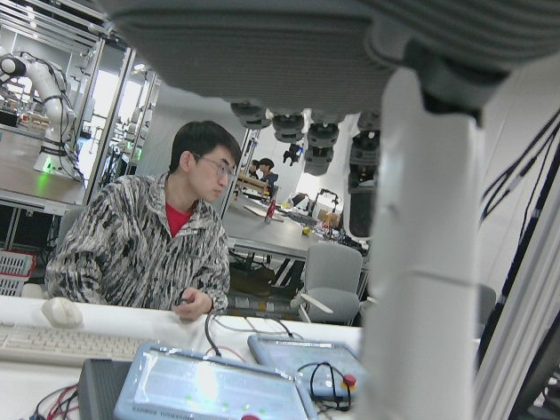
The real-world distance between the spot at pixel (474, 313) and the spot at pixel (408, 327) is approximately 1.4 centimetres.
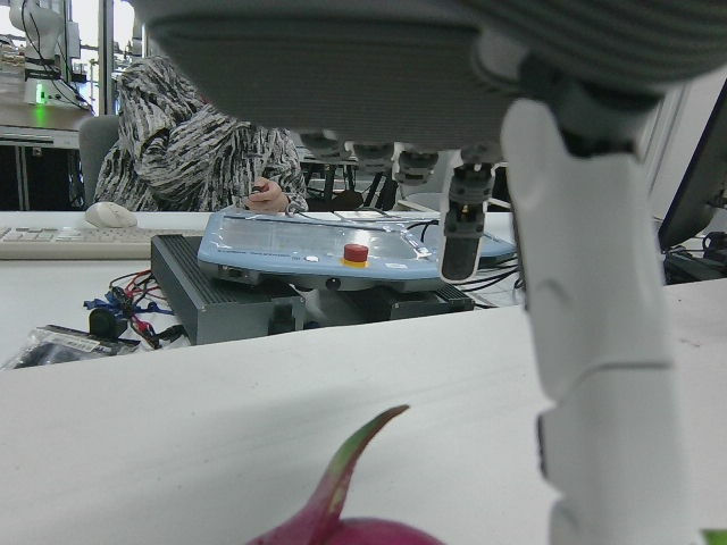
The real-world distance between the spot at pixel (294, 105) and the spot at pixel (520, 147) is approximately 4.8 centimetres.
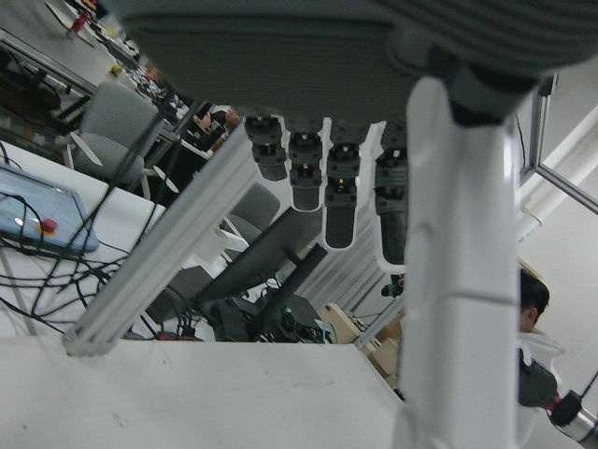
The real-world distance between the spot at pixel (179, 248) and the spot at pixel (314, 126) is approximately 45.2 centimetres.
